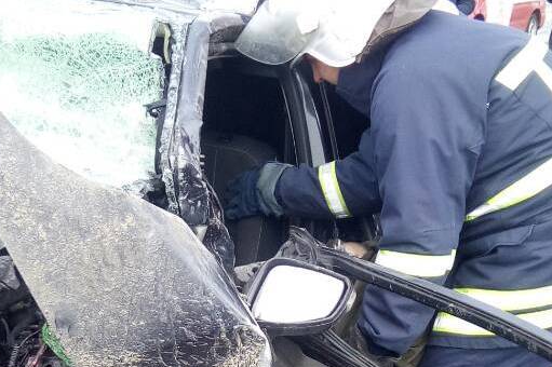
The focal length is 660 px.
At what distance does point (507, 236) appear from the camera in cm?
174

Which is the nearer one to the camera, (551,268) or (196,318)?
(196,318)

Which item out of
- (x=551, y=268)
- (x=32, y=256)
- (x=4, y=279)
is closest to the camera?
(x=32, y=256)

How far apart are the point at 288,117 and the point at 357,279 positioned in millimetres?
821

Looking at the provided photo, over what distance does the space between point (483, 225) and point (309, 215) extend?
535mm

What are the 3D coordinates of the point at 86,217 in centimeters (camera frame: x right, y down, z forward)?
(-33, 6, 116)

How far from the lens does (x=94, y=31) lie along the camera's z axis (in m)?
1.79

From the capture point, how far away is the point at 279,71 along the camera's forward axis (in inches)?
86.3

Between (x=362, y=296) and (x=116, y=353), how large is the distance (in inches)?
35.6

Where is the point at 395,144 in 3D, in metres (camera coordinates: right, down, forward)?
(0.29, -0.10, 1.61)

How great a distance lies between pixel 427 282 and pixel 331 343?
0.26m

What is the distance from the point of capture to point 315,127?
2197mm

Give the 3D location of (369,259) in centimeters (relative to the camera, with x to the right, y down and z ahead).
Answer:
(28, 23, 202)

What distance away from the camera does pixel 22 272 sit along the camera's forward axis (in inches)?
43.8

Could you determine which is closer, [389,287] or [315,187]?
[389,287]

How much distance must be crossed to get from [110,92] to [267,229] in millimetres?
772

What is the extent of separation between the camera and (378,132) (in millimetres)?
1670

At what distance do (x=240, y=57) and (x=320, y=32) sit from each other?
0.53 meters

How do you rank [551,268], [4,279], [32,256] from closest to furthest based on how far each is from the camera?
1. [32,256]
2. [4,279]
3. [551,268]

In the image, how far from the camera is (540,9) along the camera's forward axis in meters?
13.3

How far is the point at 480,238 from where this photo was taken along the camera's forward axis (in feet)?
5.91

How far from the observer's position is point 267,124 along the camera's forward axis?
2599 millimetres

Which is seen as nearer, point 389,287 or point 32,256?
point 32,256
